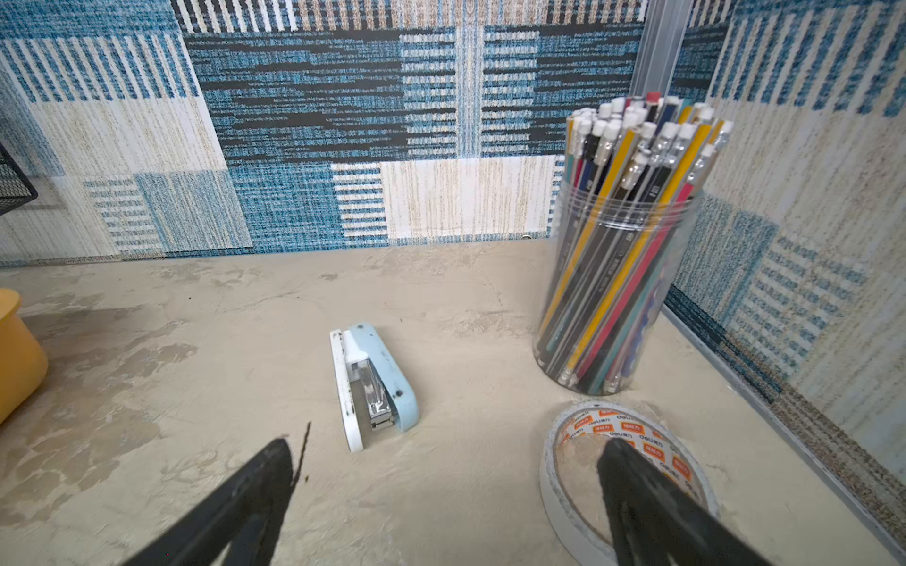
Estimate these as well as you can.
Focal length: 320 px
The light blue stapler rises 3.0 cm from the table.
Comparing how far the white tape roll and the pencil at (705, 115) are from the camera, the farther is the white tape roll.
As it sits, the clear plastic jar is 14.4 cm tall.
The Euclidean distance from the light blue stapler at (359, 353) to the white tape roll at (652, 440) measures 21.7 cm.
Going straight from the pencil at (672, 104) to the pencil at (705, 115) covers 1.7 cm.
